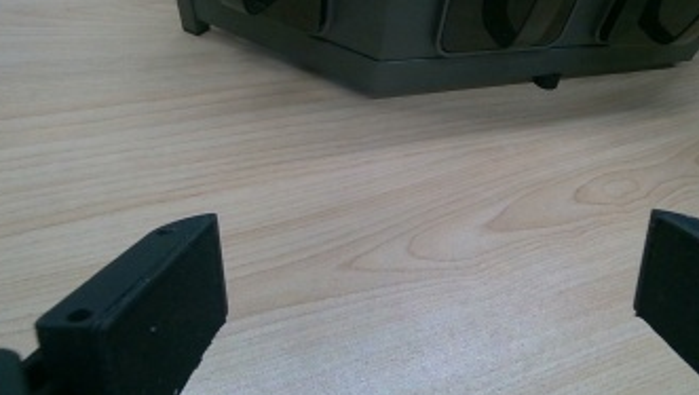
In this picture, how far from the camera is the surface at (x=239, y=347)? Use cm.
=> 15.3 centimeters
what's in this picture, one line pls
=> A wrist-camera view of a light wood-grain surface, with two black gripper fingers at the sides and part of a dark object with angled sides at the top.
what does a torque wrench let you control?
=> How tightly a fastener is turned
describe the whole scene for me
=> The camera looks at a pale wood-grain surface, with one black gripper finger at the lower left and another at the right edge. A dark, angular object with recessed panels is partly visible along the top. The surface between the fingers is empty.
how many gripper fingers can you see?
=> Two gripper fingers are visible.
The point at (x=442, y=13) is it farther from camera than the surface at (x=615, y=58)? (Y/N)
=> N
